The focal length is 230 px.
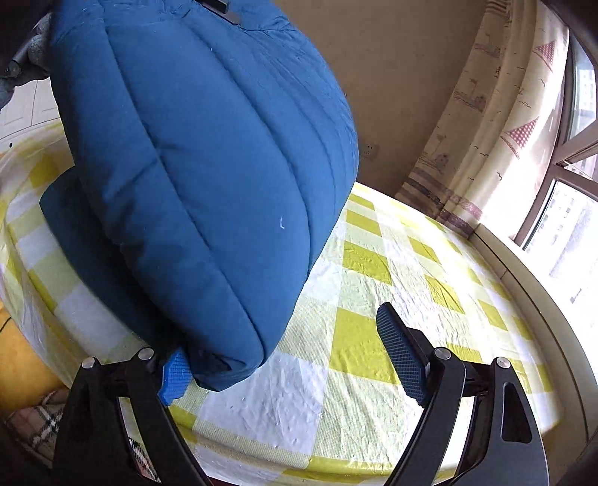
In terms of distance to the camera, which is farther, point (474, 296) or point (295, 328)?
point (474, 296)

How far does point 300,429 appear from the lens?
0.271 feet

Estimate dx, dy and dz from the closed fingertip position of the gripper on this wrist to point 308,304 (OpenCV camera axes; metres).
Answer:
(0.004, 0.001, 0.025)

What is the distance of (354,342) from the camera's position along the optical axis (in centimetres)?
13.7

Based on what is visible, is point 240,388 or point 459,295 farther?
point 459,295

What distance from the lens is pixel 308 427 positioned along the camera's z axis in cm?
8.4

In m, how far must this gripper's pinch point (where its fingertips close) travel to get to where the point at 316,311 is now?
0.024

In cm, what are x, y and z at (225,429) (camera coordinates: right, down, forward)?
(-3.2, 7.7, 7.2)

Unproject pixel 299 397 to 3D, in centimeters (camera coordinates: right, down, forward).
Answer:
(0.0, 7.4, 9.7)

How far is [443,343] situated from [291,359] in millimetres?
135

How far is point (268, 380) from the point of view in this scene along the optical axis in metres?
0.101

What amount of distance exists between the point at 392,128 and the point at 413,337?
1.277 m

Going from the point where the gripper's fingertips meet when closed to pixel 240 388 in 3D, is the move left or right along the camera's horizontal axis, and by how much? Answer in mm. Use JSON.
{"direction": "left", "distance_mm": 29}

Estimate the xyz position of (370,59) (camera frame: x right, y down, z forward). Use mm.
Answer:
(378, -1017, 892)

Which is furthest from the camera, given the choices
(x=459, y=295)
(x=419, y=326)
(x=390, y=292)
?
(x=459, y=295)

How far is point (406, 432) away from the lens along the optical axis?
0.292ft

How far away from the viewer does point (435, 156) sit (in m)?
0.812

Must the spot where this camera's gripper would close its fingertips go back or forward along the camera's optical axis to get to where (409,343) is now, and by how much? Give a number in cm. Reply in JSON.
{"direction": "back", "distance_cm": 5.0}

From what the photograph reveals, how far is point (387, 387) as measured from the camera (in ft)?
0.372

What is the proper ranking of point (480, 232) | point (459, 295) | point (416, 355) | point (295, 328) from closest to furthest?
point (416, 355) < point (295, 328) < point (459, 295) < point (480, 232)

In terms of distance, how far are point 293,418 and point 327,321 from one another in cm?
7.1

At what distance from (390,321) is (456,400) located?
5.3cm

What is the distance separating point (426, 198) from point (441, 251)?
63.5 cm

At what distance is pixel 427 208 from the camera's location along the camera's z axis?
86.7 centimetres

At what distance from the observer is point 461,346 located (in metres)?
0.161

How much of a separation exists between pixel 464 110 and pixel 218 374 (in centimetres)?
115.4

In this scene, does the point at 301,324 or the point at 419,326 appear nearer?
the point at 301,324
